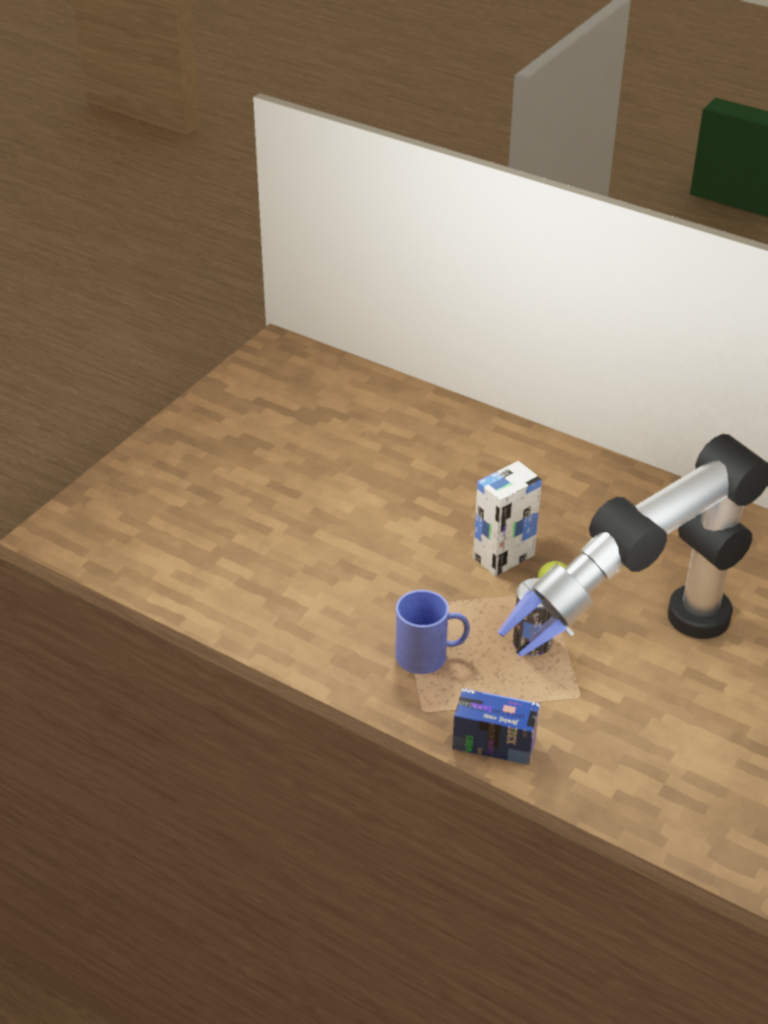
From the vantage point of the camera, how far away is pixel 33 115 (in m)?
5.48

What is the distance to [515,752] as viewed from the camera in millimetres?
2305

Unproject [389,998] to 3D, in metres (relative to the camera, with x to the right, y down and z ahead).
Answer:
(0.008, 0.680, 2.098)

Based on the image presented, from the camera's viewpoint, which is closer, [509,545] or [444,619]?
[444,619]

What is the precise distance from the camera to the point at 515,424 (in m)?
2.97

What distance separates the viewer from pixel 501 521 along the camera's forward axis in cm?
255.6

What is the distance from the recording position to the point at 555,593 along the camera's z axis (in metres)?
2.24

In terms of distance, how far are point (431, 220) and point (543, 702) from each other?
0.97 metres

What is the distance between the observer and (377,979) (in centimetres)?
208.6

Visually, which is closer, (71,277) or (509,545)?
(509,545)

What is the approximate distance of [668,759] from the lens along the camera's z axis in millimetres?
2326

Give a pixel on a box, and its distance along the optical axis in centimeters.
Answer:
(495, 726), 227.9 centimeters

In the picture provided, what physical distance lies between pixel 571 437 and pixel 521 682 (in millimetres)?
664

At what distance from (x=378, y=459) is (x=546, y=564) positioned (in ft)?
1.50

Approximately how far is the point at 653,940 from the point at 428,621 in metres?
0.89

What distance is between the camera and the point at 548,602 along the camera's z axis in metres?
2.25

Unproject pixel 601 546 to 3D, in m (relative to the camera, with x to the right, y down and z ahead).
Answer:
(0.327, 0.052, 2.258)

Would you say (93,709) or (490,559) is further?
(490,559)
